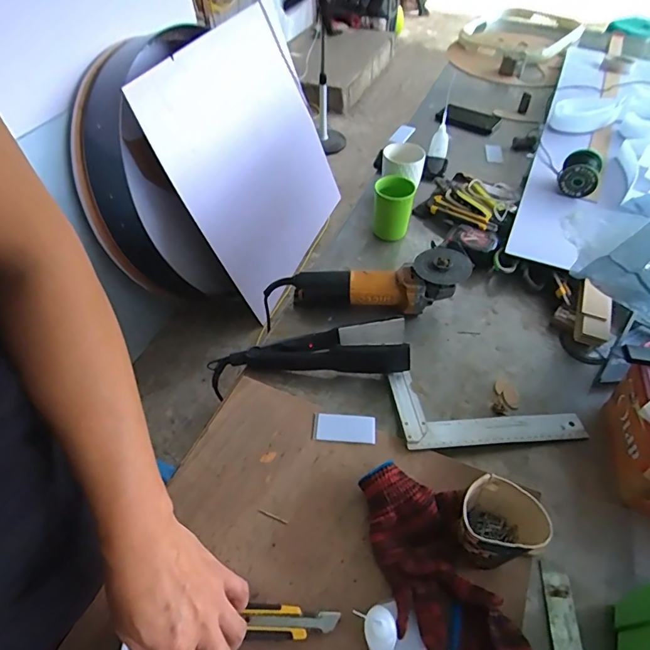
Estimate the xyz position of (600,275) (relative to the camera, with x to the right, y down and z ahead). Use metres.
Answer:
(0.387, -0.069, 0.635)

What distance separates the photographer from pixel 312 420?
612 millimetres

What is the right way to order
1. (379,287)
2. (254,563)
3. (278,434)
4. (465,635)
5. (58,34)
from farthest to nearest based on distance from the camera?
(58,34)
(379,287)
(278,434)
(254,563)
(465,635)

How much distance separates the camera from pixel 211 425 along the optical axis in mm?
612

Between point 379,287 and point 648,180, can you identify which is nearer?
point 379,287

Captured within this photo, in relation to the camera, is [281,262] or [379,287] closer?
[379,287]

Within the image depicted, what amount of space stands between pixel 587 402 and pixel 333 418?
1.219 ft

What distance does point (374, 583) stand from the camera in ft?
1.602

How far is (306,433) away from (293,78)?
1586 mm

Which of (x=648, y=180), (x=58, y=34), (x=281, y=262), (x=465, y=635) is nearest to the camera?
(x=465, y=635)

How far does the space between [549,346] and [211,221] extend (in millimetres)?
1650

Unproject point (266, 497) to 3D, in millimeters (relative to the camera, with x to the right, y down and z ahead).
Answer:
(-71, 209, 546)

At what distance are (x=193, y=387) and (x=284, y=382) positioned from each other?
0.938m

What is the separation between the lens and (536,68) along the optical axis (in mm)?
1380

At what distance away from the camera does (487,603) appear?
1.452 ft

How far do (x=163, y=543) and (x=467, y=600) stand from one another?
306 mm

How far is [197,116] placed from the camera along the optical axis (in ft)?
6.285

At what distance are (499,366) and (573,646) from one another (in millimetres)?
355

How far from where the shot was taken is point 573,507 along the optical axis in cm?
56.6

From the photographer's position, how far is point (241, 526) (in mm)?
525

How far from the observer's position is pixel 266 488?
55.4cm

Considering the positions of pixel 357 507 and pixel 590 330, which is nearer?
pixel 357 507

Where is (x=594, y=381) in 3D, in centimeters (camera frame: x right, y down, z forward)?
(40.1, 8.5, 67.4)
